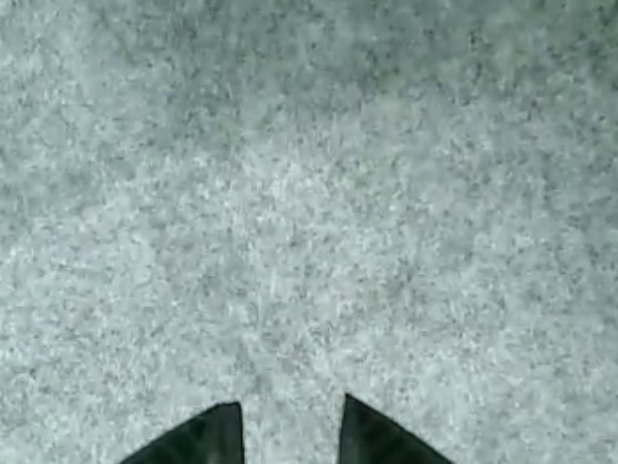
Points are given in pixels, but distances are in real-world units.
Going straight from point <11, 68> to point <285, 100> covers 0.06 m.
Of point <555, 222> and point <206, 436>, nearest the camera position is point <206, 436>.
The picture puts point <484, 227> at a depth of 0.19 m.
